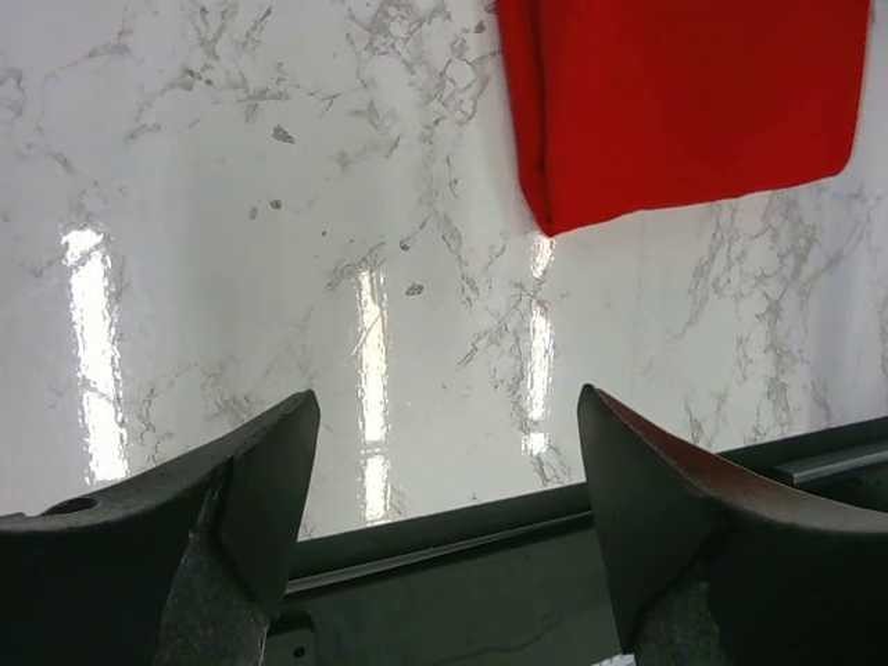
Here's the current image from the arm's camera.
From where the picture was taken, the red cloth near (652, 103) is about 0.334 m away.
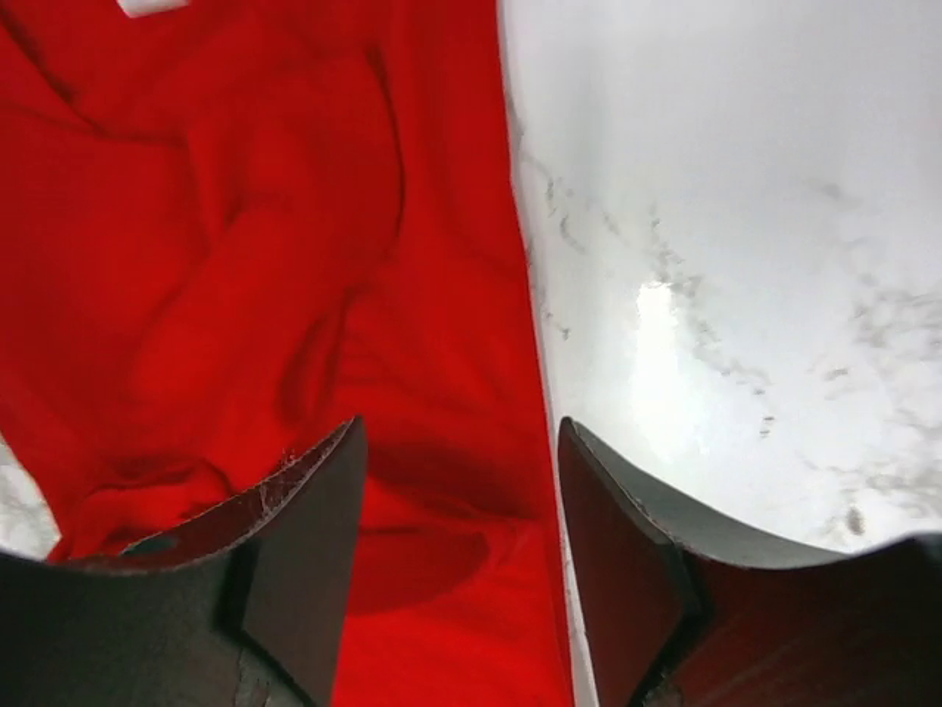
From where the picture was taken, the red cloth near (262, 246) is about 0.220 m away.
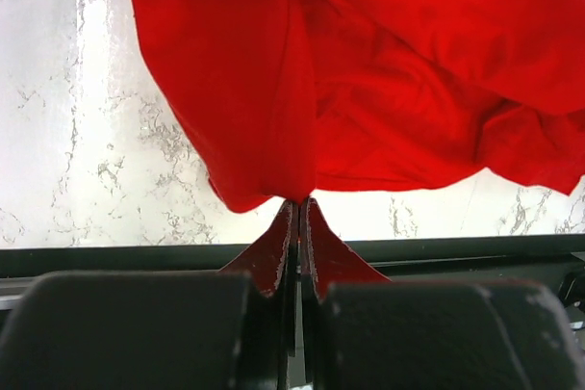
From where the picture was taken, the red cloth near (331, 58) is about 0.244 m away.
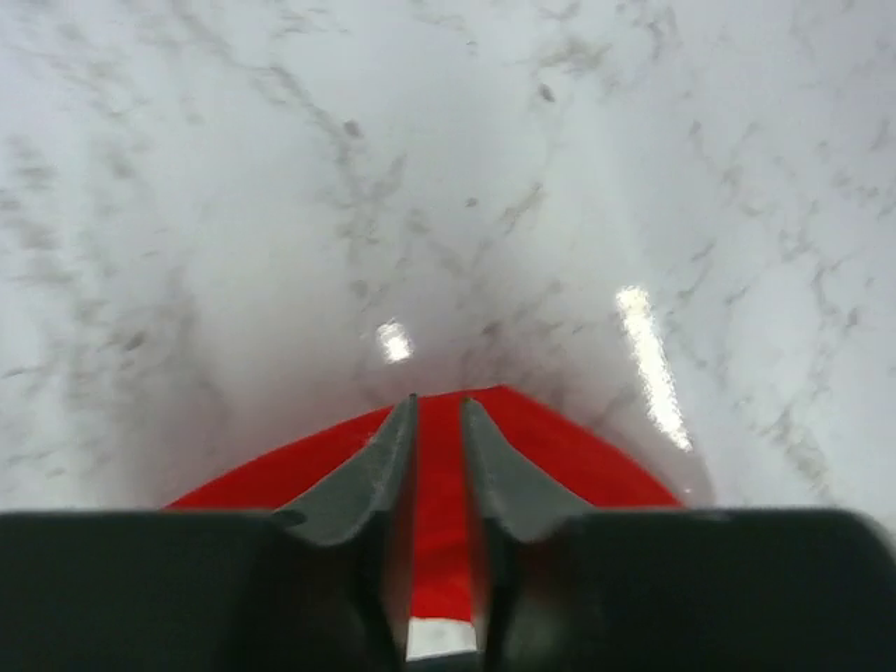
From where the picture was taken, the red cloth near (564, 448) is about 0.355 m away.
